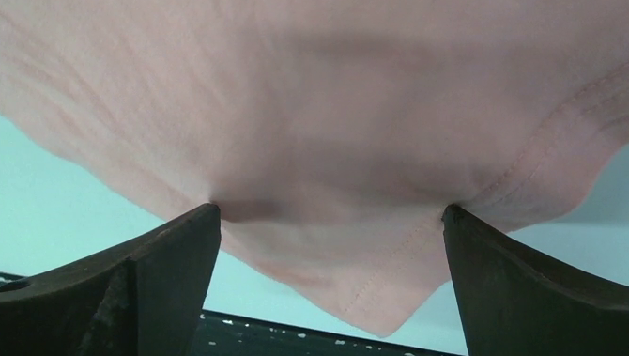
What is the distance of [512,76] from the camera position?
0.357 ft

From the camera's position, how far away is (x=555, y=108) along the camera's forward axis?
0.112m

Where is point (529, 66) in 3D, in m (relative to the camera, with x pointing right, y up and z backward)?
(0.059, 0.031, -0.106)

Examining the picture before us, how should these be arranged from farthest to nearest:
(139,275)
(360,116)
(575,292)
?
(360,116) > (139,275) > (575,292)

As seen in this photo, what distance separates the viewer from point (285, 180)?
14.7 cm

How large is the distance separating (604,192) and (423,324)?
106 mm

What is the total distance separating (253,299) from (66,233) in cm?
9.4

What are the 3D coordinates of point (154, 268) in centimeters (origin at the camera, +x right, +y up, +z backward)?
(-3.8, -2.1, -10.1)

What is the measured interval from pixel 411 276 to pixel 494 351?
7.6 centimetres

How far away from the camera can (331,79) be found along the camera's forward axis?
0.393ft

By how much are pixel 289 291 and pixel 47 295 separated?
0.140m

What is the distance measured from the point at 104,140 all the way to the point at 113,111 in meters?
0.015

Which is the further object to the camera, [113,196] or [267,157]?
[113,196]

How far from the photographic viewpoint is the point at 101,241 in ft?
0.663

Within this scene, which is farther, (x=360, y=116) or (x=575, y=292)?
(x=360, y=116)

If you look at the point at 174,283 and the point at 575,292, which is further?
the point at 174,283

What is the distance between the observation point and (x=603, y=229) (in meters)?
0.138

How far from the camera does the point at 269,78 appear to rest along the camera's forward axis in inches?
4.87

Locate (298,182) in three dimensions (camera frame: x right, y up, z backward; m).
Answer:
(-0.006, -0.002, -0.147)

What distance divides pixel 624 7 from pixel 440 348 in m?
0.176

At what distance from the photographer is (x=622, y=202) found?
0.422 feet

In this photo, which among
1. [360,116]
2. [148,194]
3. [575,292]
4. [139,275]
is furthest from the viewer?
[148,194]

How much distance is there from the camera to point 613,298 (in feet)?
0.205
